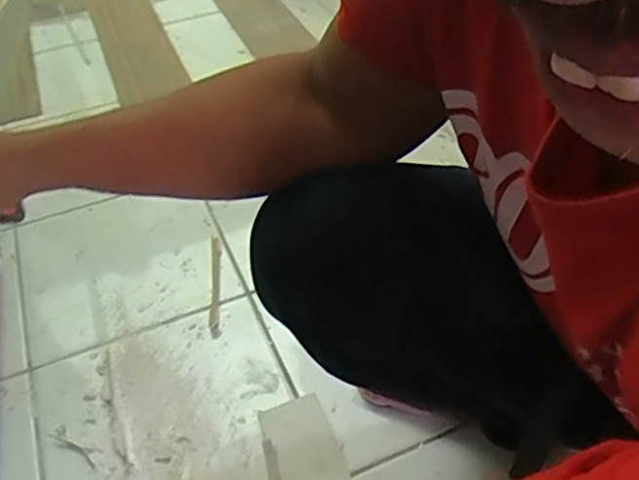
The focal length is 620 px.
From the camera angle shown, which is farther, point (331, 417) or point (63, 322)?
point (63, 322)

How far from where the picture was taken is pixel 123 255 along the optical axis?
0.936 meters

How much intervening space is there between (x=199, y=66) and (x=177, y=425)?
2.691ft

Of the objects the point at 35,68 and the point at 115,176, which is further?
the point at 35,68

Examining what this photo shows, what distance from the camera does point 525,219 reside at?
1.124ft

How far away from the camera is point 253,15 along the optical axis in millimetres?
1453

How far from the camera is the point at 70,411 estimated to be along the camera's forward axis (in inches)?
29.37

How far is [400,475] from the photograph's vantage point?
678 mm

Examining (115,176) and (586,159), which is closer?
(586,159)

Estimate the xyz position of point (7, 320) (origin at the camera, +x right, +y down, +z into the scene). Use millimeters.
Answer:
(-428, 110, 845)

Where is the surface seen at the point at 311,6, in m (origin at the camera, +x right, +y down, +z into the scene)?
(-0.019, -0.548, 1.449)

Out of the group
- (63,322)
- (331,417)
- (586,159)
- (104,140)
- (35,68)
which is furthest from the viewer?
(35,68)

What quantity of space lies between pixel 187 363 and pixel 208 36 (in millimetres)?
865

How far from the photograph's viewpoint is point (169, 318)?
0.846 meters

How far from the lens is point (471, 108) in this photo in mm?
330

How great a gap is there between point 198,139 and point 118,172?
5.9cm

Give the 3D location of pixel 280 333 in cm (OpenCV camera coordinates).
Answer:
(-5.2, 12.2, 80.9)

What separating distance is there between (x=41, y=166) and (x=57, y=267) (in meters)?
0.568

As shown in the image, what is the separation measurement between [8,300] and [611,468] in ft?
2.821

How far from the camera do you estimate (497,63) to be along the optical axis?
289 mm

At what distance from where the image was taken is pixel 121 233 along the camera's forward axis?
96.5 cm

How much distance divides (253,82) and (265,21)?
106.9 cm

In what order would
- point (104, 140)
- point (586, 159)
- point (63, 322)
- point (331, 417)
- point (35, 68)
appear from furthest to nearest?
point (35, 68) > point (63, 322) > point (331, 417) > point (104, 140) > point (586, 159)
